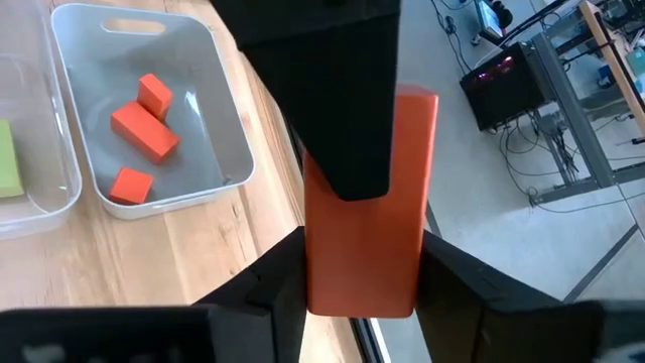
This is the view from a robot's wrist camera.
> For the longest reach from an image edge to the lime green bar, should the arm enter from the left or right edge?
right
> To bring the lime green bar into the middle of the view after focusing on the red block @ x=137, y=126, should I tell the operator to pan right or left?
left
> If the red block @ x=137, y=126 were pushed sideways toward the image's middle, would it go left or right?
right
